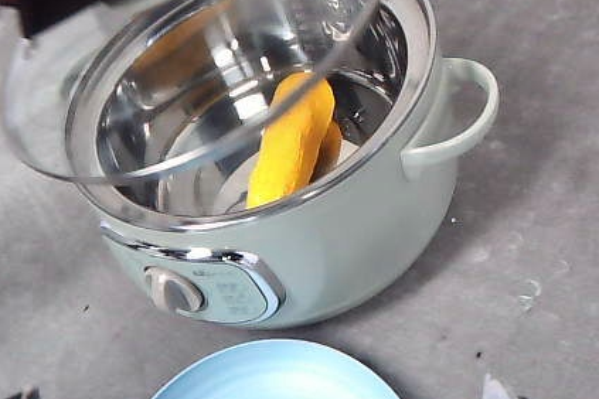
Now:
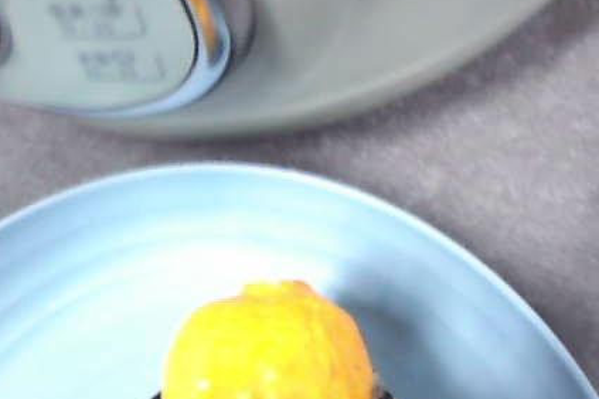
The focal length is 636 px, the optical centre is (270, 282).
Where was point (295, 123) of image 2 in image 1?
[306, 322]
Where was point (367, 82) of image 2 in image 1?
[330, 307]
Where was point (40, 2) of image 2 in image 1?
[219, 295]
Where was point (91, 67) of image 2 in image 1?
[233, 310]
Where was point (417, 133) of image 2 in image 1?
[361, 322]
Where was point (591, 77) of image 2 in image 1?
[432, 296]
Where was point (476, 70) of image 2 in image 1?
[386, 295]
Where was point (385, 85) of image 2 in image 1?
[338, 307]
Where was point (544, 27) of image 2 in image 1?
[414, 275]
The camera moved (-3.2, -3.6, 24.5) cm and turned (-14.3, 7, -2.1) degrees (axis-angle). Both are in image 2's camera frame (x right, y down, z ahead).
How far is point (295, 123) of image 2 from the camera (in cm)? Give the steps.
In image 1: (306, 322)
Lens distortion: small
Corrected for the turn = (306, 322) rotated by (14.3, -7, 2.1) degrees = (229, 161)
Disparity in x = 229 − 295 = -66 px
Pixels from centre = 229 − 270 = -41 px
Depth = (focal length × move right − pixels from centre × move ahead) ÷ disparity = (636 × (-3.2) − (-41) × 24.5) ÷ (-66) = (-2035.2 − (-1004.5)) ÷ (-66) = -1030.7 ÷ (-66) = 15.6 cm
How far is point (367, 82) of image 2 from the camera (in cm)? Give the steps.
In image 1: (330, 307)
Lens distortion: small
Corrected for the turn = (330, 307) rotated by (14.3, -7, 2.1) degrees = (254, 147)
Disparity in x = 254 − 367 = -113 px
Pixels from centre = 254 − 270 = -16 px
Depth = (focal length × move right − pixels from centre × move ahead) ÷ disparity = (636 × (-3.2) − (-16) × 24.5) ÷ (-113) = (-2035.2 − (-392)) ÷ (-113) = -1643.2 ÷ (-113) = 14.5 cm
